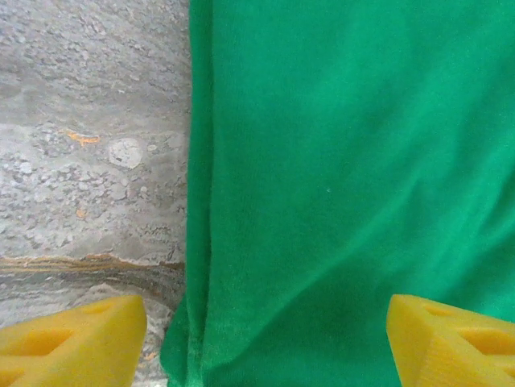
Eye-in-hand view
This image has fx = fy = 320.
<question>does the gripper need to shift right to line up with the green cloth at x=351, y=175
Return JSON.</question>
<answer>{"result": true}</answer>
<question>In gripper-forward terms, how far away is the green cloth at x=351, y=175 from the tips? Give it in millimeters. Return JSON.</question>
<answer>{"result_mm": 54}</answer>
